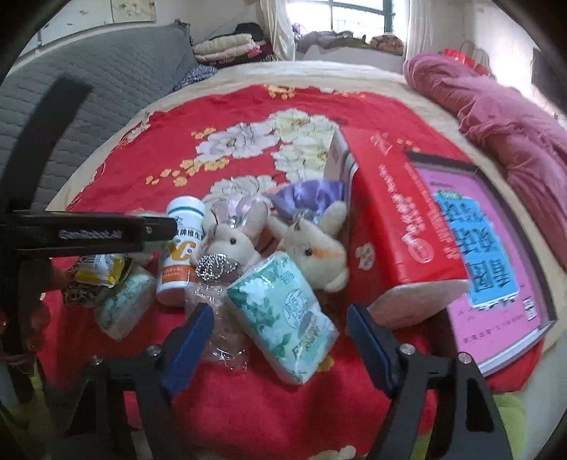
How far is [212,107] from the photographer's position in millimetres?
490

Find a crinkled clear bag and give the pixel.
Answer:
[220,329]

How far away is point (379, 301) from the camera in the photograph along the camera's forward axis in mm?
107

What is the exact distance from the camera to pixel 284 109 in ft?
1.43

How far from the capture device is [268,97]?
47.8 cm

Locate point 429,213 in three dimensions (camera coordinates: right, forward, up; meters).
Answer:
(0.102, 0.123, 0.023)

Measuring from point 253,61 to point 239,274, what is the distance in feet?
6.26

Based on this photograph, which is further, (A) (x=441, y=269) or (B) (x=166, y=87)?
(B) (x=166, y=87)

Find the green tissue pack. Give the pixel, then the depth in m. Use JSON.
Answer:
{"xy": [284, 315], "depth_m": 0.117}

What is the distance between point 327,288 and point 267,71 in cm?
129.4

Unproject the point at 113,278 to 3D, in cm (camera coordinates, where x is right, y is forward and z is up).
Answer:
(-15.3, 15.4, -2.8)

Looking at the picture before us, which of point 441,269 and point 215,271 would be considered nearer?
point 441,269

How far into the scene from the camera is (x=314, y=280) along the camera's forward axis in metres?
0.15

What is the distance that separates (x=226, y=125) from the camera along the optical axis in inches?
16.24

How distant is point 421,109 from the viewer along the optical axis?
20.60 inches

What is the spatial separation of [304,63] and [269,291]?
165.0cm

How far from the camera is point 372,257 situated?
116mm

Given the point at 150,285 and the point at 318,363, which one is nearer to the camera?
the point at 318,363

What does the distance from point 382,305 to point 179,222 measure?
0.18m
